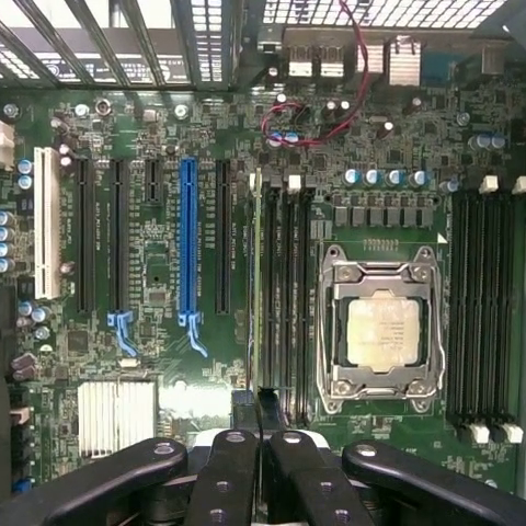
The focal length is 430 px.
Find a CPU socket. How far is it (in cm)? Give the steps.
Location: (379, 347)
Edge pixels: (378, 262), (381, 399)
Size in pixels = √((381 - 378)² + (399 - 262)²) = 137 px
True size ≈ 8.3 cm
Distance = focal length × true size / size in pixels = 430 × 8.3 / 137 = 26.1 cm
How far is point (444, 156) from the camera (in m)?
0.259
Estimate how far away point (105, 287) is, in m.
0.258
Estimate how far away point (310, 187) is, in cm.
24.0
